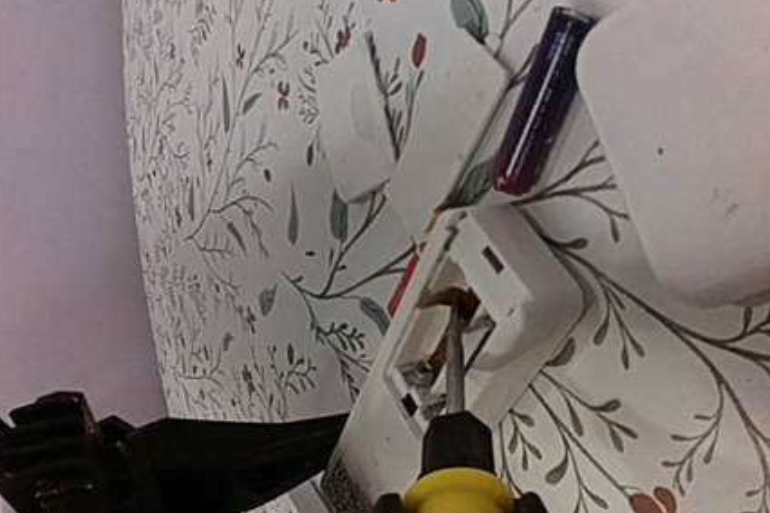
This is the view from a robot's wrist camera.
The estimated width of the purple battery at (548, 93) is 11 millimetres.
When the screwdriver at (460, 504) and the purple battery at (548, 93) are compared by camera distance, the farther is the purple battery.
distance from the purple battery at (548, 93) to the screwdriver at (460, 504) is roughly 83 millimetres
